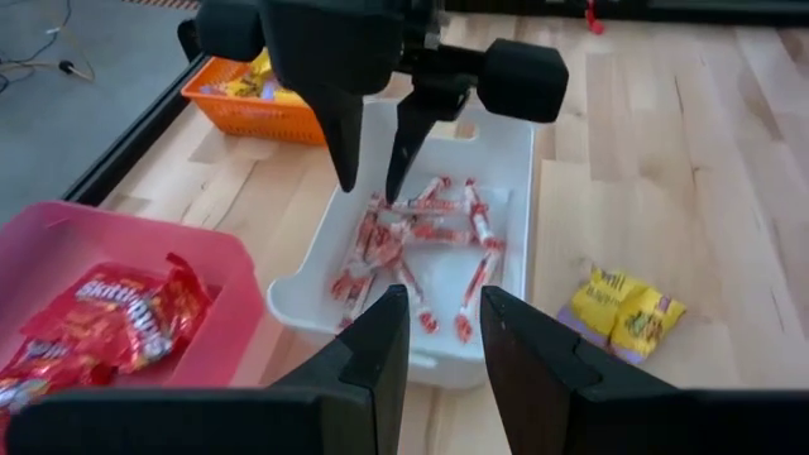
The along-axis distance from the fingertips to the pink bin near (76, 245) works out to 20 centimetres.
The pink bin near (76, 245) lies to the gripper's left.
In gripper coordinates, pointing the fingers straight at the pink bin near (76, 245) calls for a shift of 28 centimetres left and 7 centimetres down.
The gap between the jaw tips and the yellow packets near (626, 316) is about 21 centimetres.
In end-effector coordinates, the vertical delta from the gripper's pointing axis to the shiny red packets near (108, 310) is 10 centimetres down.
